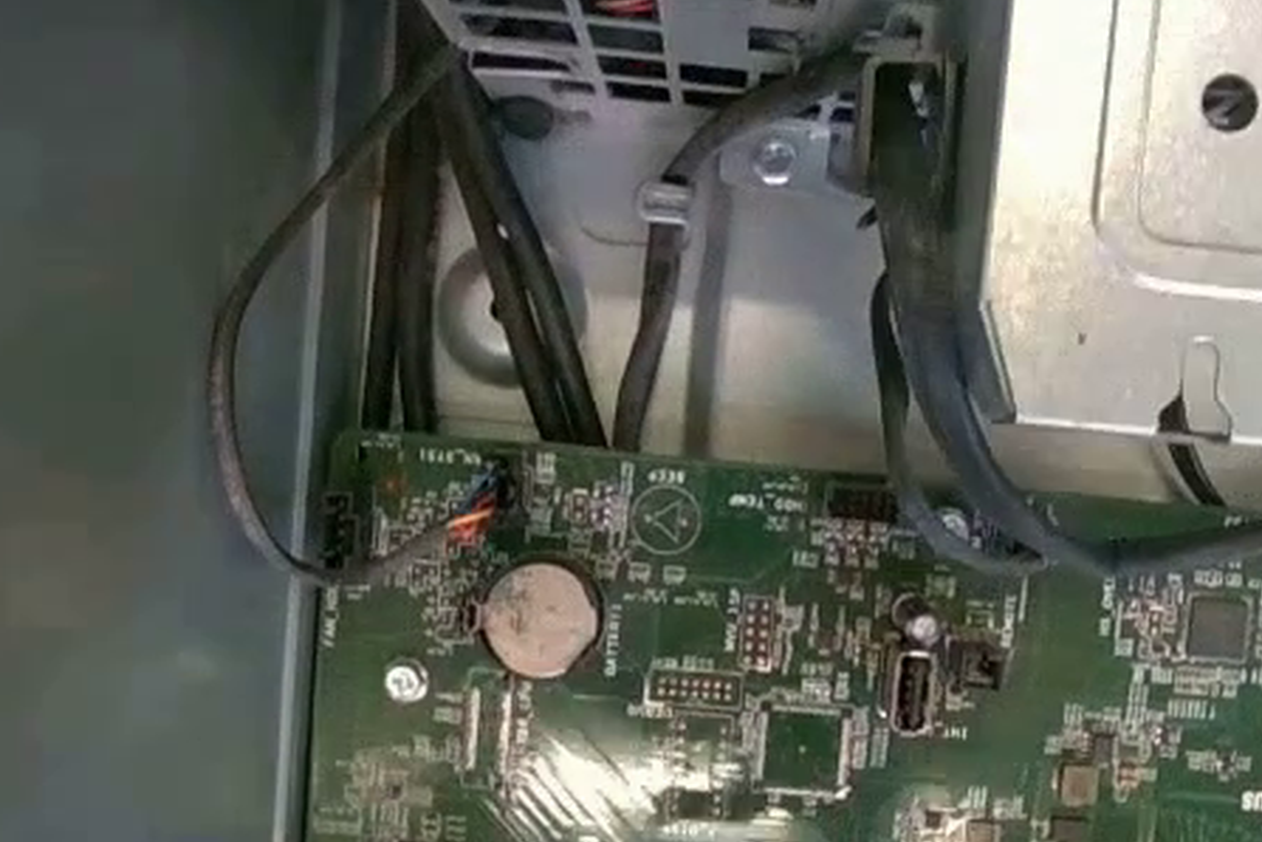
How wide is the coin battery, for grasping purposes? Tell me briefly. In reality, the coin battery is 2.2cm wide.
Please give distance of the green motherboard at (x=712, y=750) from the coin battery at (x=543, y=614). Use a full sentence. The straight-line distance between the green motherboard and the coin battery is 4.0cm.
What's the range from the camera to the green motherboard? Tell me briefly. The green motherboard sits 20.3cm from the camera.
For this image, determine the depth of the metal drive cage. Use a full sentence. The camera is separated from the metal drive cage by 11.7cm.
